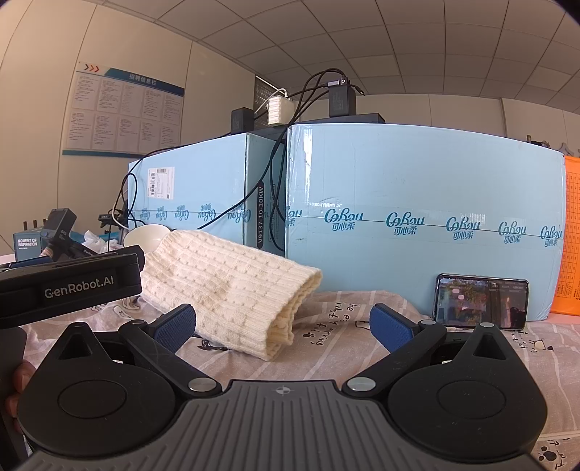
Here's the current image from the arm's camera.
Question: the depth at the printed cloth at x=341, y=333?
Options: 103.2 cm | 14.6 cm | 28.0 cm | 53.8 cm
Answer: 28.0 cm

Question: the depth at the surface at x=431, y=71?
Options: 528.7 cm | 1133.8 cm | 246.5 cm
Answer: 246.5 cm

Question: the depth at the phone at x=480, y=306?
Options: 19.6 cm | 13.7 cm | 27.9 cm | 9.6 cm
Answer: 27.9 cm

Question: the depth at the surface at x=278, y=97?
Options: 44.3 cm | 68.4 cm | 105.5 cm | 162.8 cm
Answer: 44.3 cm

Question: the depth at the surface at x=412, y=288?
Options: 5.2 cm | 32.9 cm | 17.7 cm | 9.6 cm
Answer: 32.9 cm

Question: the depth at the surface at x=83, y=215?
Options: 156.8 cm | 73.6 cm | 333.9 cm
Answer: 156.8 cm

